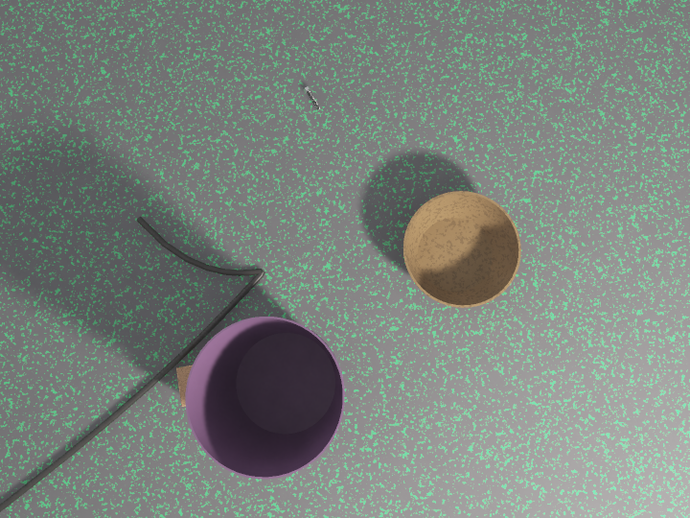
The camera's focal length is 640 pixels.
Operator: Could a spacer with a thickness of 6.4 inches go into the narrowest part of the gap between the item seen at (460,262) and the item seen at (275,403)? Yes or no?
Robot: No
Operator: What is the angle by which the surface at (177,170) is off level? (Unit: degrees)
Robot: 0
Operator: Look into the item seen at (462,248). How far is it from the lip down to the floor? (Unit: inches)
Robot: 1.6
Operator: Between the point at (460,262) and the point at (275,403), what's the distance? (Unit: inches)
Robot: 9.3
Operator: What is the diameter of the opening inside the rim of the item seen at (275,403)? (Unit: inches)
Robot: 4.6
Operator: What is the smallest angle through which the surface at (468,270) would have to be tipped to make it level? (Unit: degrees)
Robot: 0
